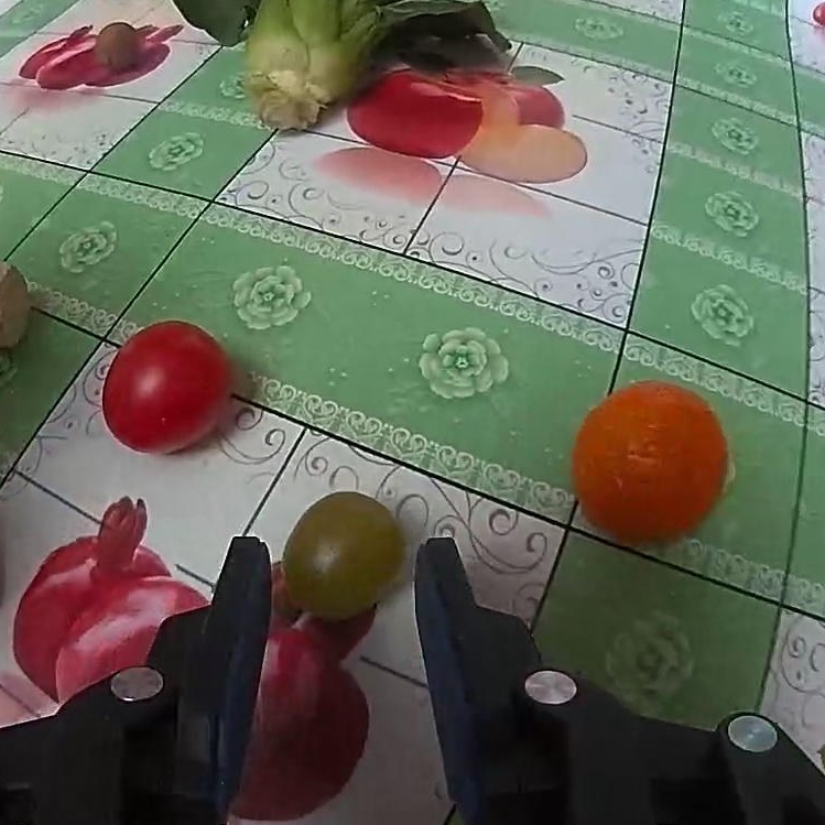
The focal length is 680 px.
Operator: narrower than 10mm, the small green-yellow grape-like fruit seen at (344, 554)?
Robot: no
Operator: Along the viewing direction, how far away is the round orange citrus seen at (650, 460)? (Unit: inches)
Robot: 4.9in
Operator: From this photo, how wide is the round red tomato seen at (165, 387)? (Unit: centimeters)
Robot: 3.3cm
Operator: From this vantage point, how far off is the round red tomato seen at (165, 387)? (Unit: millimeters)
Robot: 149mm
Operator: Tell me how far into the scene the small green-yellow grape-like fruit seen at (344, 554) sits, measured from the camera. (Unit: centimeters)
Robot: 13.1cm
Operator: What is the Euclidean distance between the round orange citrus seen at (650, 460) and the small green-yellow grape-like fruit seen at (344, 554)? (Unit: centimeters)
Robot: 6.4cm
